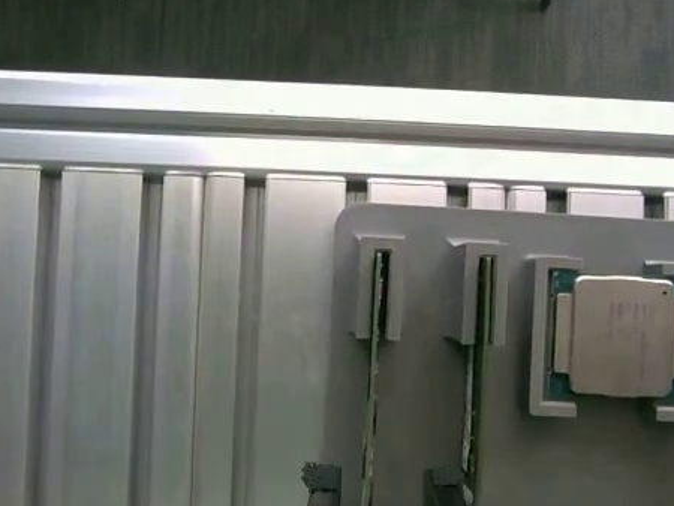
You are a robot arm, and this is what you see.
Which is nearer to the camera, would you say: pixel (x=628, y=78) or the grey holder located at (x=595, y=499)? Tell me briefly.
Answer: The grey holder located at (x=595, y=499) is closer.
Find the distance between pixel (x=3, y=30) and the camera. Tell me briefly.
Answer: Somewhere near 108.1 cm.
Where along the depth axis is the ram located at (x=370, y=409), counting from the camera? Tell me briefly.
Answer: Around 19.9 cm.
Compute the norm of the vector from the ram located at (x=370, y=409) to the grey holder located at (x=595, y=499). Tell me briefly.
Answer: The distance is about 9.7 cm.
Give me the range from the camera to pixel (x=301, y=261). Tell me briefly.
Answer: Roughly 22.8 cm.
Report the depth value at pixel (x=45, y=361). Tell me briefly.
Answer: 22.7 cm or so.
Measure how far pixel (x=628, y=78) and pixel (x=673, y=437) are from each other. Tell me briefly.
Answer: roughly 106.1 cm
How much distance lies between pixel (x=301, y=261) and pixel (x=24, y=135), point to point? Tell me briefly.
Answer: Close to 11.8 cm.
